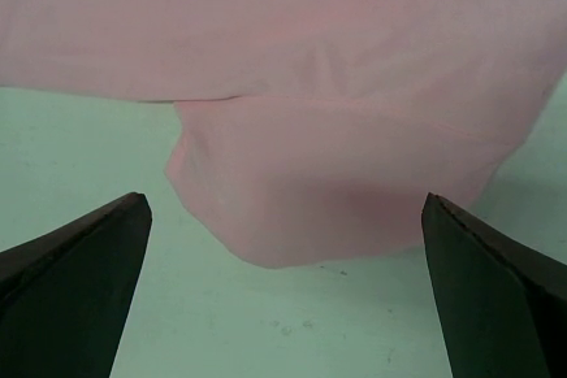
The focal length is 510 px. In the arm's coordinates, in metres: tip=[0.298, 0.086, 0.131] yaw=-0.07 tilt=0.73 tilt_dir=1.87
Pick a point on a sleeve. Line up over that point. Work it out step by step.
Sleeve: at (333, 182)
Going straight down, the gripper lands at: (366, 133)
Gap right in the picture ≈ -0.018 m
Gap up in the picture ≈ -0.028 m
Picture right, in the arm's axes = (cos(yaw), sin(yaw)) = (cos(-0.07), sin(-0.07)) = (0.998, -0.070)
Picture up, in the arm's axes = (-sin(yaw), cos(yaw)) = (0.070, 0.998)
Move = gap right × picture right + gap up × picture up = -0.018 × (0.998, -0.070) + (-0.028) × (0.070, 0.998) = (-0.020, -0.027) m
Target = tip + move = (0.298, 0.086) + (-0.020, -0.027) = (0.278, 0.059) m
Distance to move = √((-0.020)² + (-0.027)²) = 0.034 m
Lined up to begin with (within 0.02 m)? 0.034 ≥ 0.02, so no
